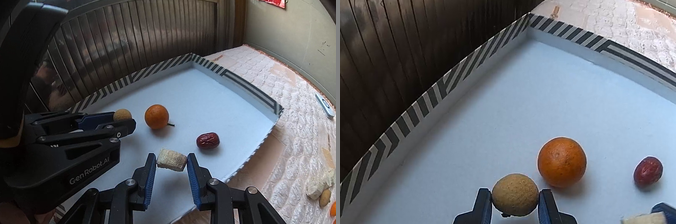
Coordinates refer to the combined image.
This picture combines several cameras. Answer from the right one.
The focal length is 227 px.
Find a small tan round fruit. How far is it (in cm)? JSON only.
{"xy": [515, 194], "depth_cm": 11.0}
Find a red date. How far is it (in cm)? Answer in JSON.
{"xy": [647, 171], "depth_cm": 14.6}
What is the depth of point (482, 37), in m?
0.45
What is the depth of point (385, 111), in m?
0.27
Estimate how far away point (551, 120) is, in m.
0.19
